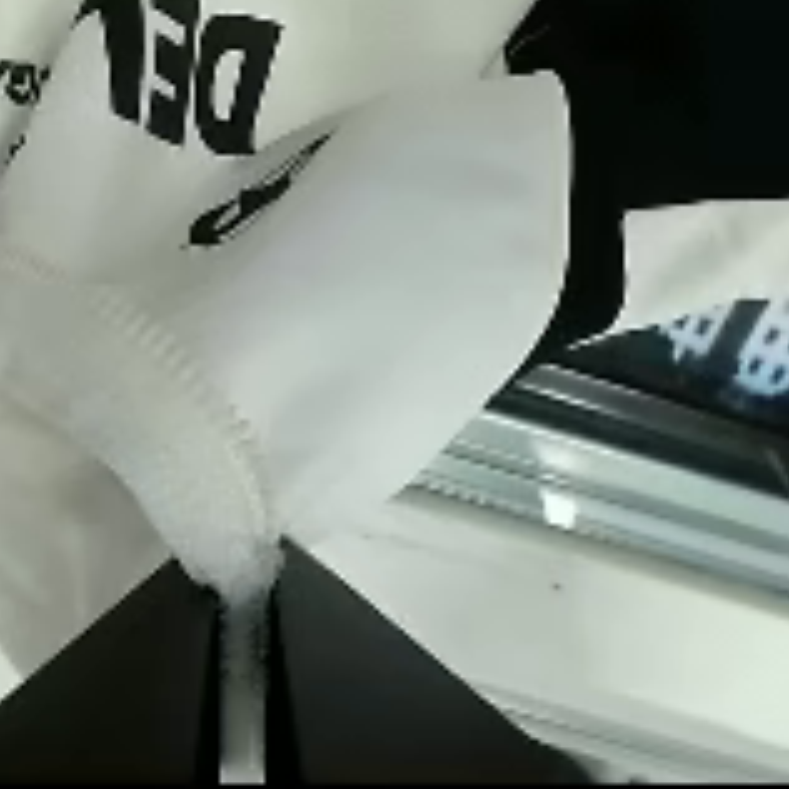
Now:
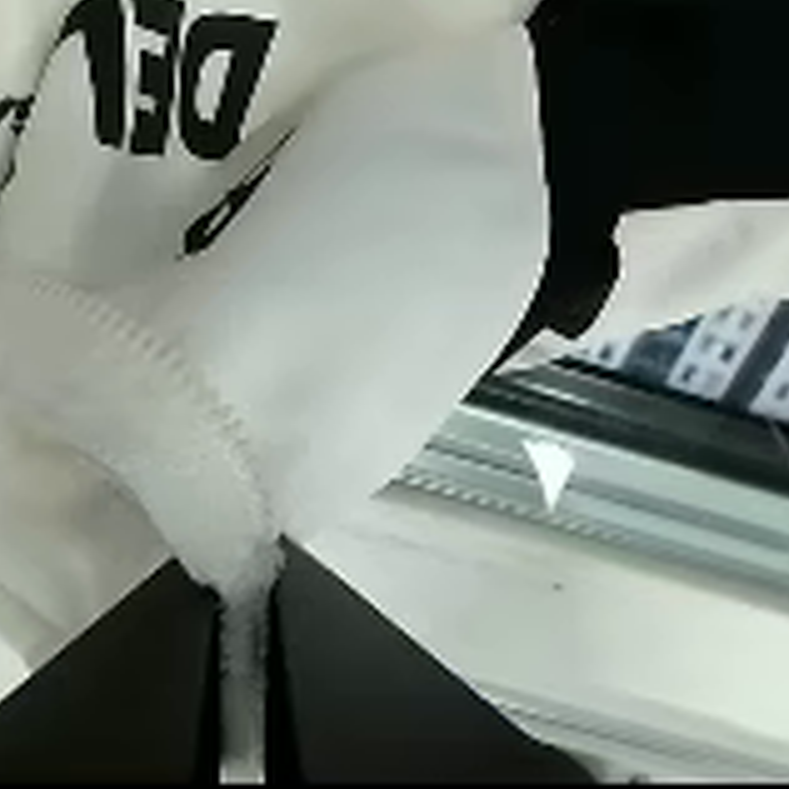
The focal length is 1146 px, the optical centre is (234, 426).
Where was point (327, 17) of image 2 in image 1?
[332, 21]
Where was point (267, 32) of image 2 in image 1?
[273, 36]
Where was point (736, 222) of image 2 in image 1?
[726, 222]
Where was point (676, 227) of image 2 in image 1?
[668, 228]
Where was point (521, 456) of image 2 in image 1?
[516, 456]
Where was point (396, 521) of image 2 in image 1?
[397, 520]
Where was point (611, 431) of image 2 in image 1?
[606, 431]
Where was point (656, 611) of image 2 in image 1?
[651, 612]
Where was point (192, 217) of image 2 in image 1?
[200, 210]
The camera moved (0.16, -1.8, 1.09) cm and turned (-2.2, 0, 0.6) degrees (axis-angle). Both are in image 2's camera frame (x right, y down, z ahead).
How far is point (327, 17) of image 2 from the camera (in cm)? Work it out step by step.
Match in image 1: (332, 21)
Lens distortion: small
Without the rotation = (332, 21) rotated by (2.2, 0, -0.6) degrees = (329, -30)
Shift in y = -30 - 17 = -47 px
Pixels from centre = -30 - 426 = -456 px
Depth = (focal length × move down - pixels from centre × move ahead) / shift = (1146 × (-1.8) - (-456) × 1.09) / (-47) = (-2062.8 - (-497.04)) / (-47) = -1565.76 / (-47) = 33.3 cm
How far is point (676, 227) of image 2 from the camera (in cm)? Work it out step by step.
Match in image 1: (668, 228)
Lens distortion: small
Without the rotation = (668, 228) rotated by (2.2, 0, -0.6) degrees = (669, 178)
Shift in y = 178 - 227 = -49 px
Pixels from centre = 178 - 426 = -248 px
Depth = (focal length × move down - pixels from centre × move ahead) / shift = (1146 × (-1.8) - (-248) × 1.09) / (-49) = (-2062.8 - (-270.32)) / (-49) = -1792.48 / (-49) = 36.6 cm
